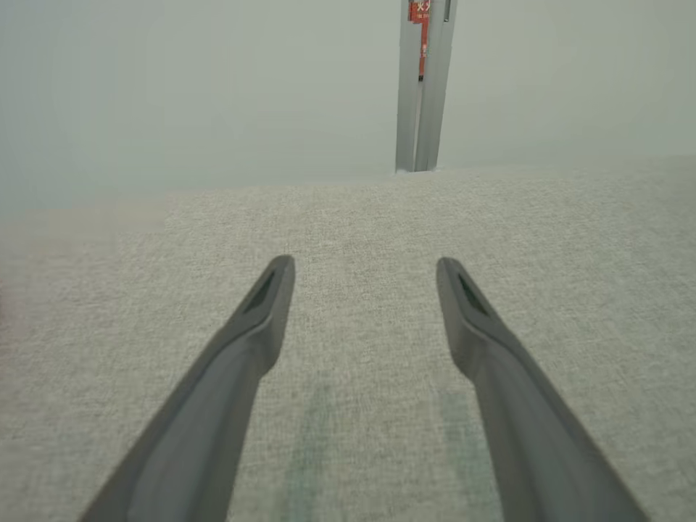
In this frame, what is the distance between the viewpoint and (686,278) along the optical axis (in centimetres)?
17.8

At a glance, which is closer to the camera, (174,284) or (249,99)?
(174,284)

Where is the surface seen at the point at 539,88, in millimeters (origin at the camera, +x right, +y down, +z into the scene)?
(314, -284, 561)

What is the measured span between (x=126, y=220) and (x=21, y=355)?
0.410 ft

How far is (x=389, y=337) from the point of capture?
15.6 centimetres

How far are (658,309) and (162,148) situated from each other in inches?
24.65

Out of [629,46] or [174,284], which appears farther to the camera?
[629,46]

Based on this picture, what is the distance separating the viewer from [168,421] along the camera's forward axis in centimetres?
6.0

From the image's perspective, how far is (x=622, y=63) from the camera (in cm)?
54.9

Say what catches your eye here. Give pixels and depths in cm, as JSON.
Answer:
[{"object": "grey metal post", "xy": [423, 88], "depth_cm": 55.0}]

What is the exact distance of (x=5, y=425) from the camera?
0.431ft

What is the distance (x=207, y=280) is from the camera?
0.631 feet

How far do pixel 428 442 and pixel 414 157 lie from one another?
56.0 cm

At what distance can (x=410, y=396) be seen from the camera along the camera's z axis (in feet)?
0.438

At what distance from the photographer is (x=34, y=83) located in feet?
1.575

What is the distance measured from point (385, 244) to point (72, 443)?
0.168 meters

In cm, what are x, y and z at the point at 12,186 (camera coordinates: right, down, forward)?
(-55.4, -12.3, 56.4)

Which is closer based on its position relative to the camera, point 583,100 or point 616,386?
point 616,386
